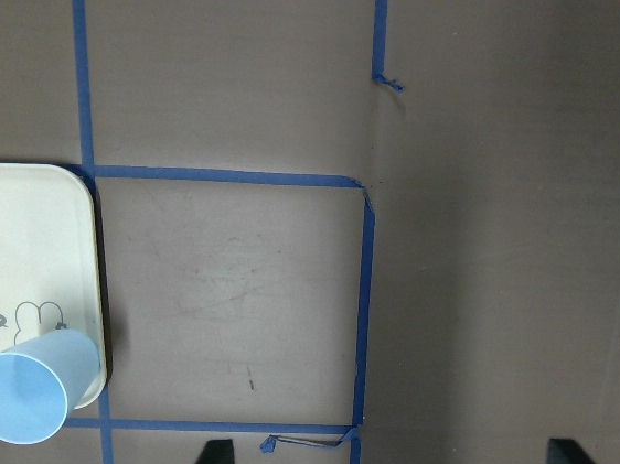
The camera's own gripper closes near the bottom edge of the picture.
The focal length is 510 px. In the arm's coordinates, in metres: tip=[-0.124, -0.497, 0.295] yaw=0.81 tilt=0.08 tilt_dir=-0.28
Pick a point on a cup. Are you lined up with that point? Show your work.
Cup: pixel (38, 381)
Going straight down, the gripper lands at: (358, 266)
Error right in the image: about -0.288 m
Error up in the image: about -0.092 m
Image right, in the arm's axes = (cos(yaw), sin(yaw)) = (cos(0.81), sin(0.81)) = (0.689, 0.724)
Image up, in the arm's axes = (-sin(yaw), cos(yaw)) = (-0.724, 0.689)
Move = error right * image right + error up * image up = -0.288 * (0.689, 0.724) + (-0.092) * (-0.724, 0.689) = (-0.132, -0.272) m
Goal = tip + move = (-0.124, -0.497) + (-0.132, -0.272) = (-0.256, -0.769) m
Distance to move = sqrt((-0.132)^2 + (-0.272)^2) = 0.302 m
Lined up (within 0.02 m)? 0.302 >= 0.02, so no
